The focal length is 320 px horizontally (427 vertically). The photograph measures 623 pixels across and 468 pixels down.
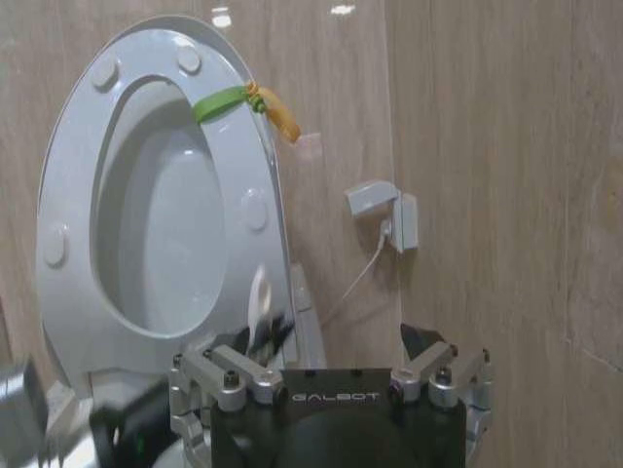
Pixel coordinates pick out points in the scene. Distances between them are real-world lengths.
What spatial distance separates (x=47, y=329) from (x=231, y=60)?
16.47 inches

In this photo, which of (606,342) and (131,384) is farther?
(131,384)

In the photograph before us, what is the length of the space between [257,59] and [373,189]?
39.4 cm

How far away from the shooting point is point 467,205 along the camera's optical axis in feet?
1.912

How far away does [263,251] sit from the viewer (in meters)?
0.461

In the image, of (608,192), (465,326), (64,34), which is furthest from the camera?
(64,34)

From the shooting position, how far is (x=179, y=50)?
48.7cm

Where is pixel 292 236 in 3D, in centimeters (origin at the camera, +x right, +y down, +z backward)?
(-5.7, -0.3, -83.3)

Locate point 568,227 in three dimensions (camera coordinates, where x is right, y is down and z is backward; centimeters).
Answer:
(29.8, -0.9, -36.3)

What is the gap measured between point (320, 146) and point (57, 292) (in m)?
0.592

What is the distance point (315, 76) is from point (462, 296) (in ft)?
1.757

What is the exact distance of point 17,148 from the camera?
2.568 feet

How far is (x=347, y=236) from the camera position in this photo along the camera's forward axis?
2.755ft

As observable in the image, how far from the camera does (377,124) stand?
2.730 feet

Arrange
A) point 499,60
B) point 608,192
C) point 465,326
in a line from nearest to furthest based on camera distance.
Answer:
point 608,192 → point 499,60 → point 465,326

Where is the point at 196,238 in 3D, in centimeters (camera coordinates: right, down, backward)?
(-20.4, 0.0, -54.3)

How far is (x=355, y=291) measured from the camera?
842mm

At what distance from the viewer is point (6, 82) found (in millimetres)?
771

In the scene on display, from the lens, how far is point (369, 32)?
0.824 meters

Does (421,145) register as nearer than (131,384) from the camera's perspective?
No

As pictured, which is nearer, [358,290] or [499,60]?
[499,60]

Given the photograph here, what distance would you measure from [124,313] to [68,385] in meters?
0.129

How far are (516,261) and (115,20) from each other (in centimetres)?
95.9
